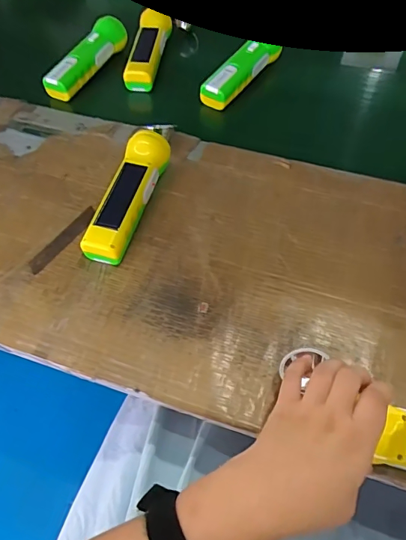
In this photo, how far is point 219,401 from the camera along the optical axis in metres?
0.38

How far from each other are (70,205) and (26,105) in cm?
20.2

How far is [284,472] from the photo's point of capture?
11.00 inches

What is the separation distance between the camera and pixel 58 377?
4.511 ft

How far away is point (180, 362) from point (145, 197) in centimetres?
19.3

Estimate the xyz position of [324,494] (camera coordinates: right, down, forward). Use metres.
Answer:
(0.079, 0.146, 0.278)

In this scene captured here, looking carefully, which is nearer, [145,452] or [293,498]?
[293,498]

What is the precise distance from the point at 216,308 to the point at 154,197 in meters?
0.16

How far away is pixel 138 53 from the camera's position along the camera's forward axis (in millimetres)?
673

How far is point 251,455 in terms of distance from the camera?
28.4 centimetres

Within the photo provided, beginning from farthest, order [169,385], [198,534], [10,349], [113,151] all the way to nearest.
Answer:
[113,151]
[10,349]
[169,385]
[198,534]

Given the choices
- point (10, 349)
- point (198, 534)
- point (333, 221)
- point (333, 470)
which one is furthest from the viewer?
point (333, 221)

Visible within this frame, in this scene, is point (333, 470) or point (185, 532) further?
point (333, 470)

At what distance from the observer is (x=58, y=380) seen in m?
1.39

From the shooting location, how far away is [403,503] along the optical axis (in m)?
0.48

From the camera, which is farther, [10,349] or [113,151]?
[113,151]

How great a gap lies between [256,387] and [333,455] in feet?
0.34

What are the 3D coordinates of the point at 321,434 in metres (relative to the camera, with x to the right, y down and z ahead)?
(0.082, 0.114, 0.297)

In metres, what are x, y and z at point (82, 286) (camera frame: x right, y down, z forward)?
(-0.125, 0.017, 0.445)

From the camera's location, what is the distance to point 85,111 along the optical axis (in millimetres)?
681

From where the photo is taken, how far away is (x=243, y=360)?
15.58 inches

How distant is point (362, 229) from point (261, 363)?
19.6 centimetres

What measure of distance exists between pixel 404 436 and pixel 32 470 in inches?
56.98
